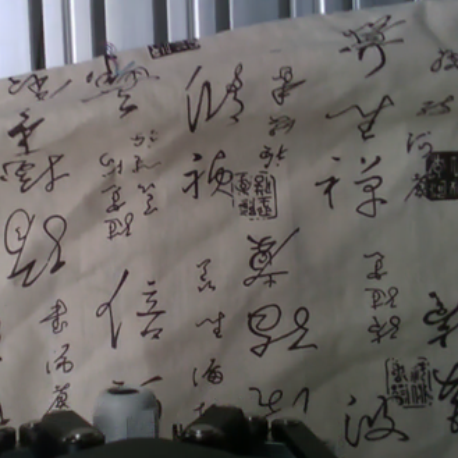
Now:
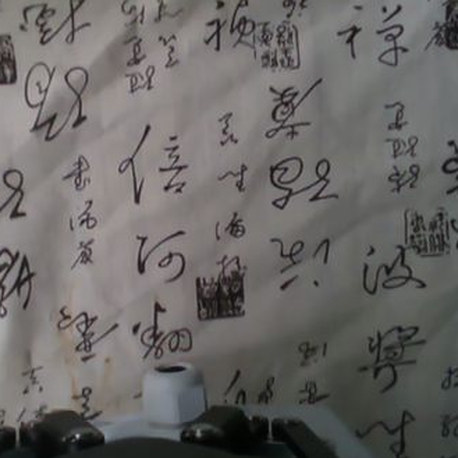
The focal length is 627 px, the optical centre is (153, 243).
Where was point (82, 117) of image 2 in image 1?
[61, 262]
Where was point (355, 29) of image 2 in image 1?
[333, 180]
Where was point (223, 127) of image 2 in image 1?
[201, 273]
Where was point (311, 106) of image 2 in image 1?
[288, 254]
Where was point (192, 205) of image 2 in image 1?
[169, 350]
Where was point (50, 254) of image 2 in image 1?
[26, 397]
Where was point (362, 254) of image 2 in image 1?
[343, 403]
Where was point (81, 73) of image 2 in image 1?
[59, 221]
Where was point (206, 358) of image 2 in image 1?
out of view
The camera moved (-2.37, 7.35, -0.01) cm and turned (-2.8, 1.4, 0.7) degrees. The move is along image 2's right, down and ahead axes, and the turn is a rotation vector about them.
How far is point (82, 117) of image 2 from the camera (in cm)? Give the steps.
Same point in image 1: (61, 262)
Lens distortion: small
With the camera's turn undone = (61, 262) rotated by (2.8, -1.4, -0.7) degrees = (45, 233)
Parallax in y = 233 - 117 = 116 px
Pixels from centre = 233 - 243 = -10 px
Depth = (focal length · move down - pixels from centre · move ahead) / parallax = (627 · 7.35 - (-10) · (-0.01)) / 116 = (4608.45 - 0.1) / 116 = 4608.35 / 116 = 39.7 cm
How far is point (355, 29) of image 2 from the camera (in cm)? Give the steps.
Same point in image 1: (333, 180)
Lens distortion: small
With the camera's turn undone = (333, 180) rotated by (2.8, -1.4, -0.7) degrees = (317, 147)
Parallax in y = 147 - 29 = 118 px
Pixels from centre = 147 - 243 = -96 px
Depth = (focal length · move down - pixels from centre · move ahead) / parallax = (627 · 7.35 - (-96) · (-0.01)) / 118 = (4608.45 - 0.96) / 118 = 4607.49 / 118 = 39.0 cm
